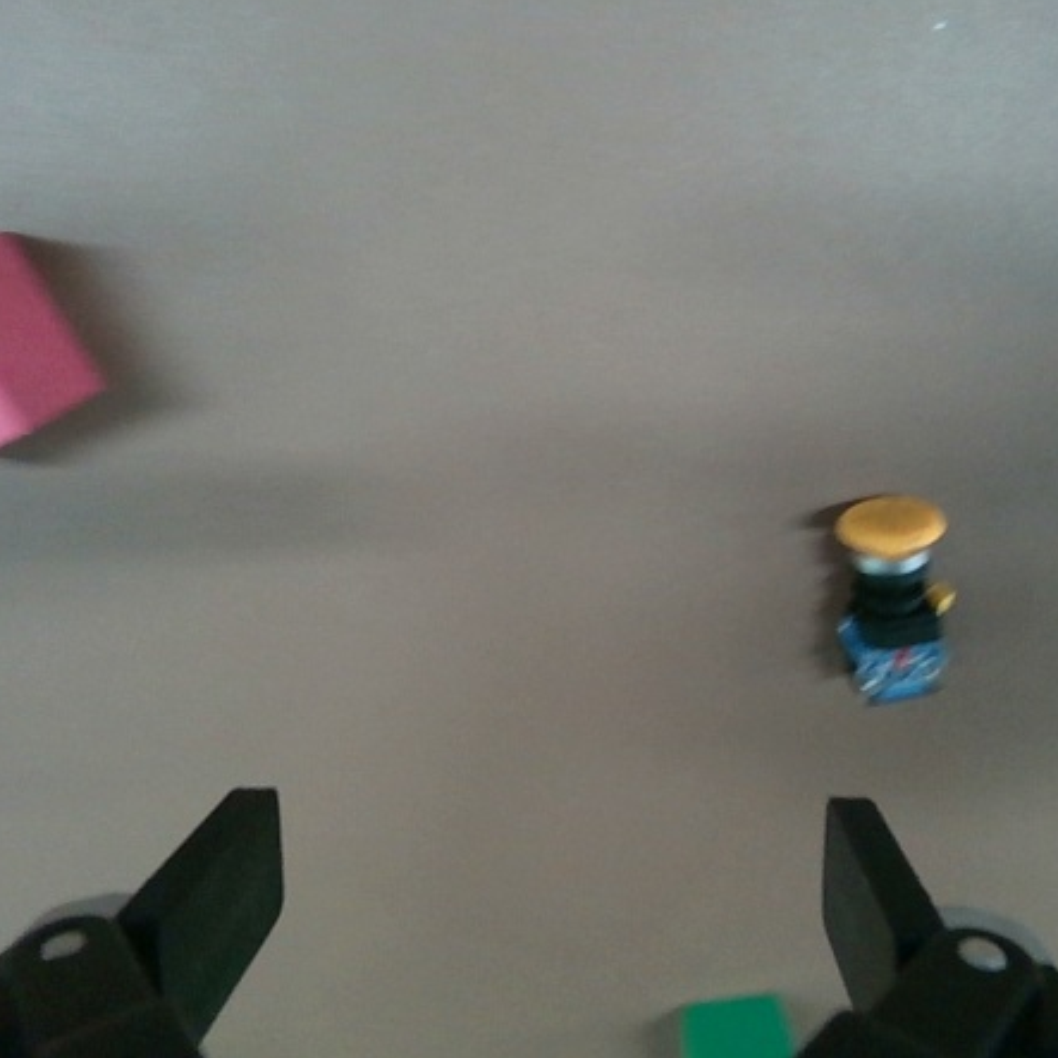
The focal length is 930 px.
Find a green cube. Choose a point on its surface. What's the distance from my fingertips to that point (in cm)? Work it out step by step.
Where the fingertips would meet: pixel (553, 847), depth ≈ 16.4 cm
Green cube: pixel (736, 1028), depth ≈ 45.1 cm
Ahead = object depth - fingertip depth = 45.1 - 16.4 = 28.7 cm
Right of the fingertips ≈ 7.2 cm
Down from the fingertips ≈ 19.8 cm
Straight-line distance = sqrt(ahead^2 + right^2 + down^2) = sqrt(28.7^2 + 7.2^2 + 19.8^2) = 35.6 cm
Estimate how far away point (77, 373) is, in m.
0.31
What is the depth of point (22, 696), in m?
0.37
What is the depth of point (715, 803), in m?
0.42
